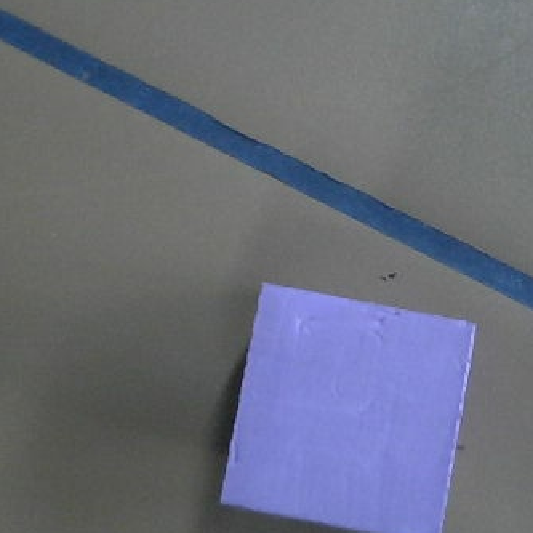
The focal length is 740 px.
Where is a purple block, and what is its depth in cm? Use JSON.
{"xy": [351, 397], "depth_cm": 19.9}
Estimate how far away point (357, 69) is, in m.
0.263
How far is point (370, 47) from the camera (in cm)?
26.3
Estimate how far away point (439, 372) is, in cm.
19.9
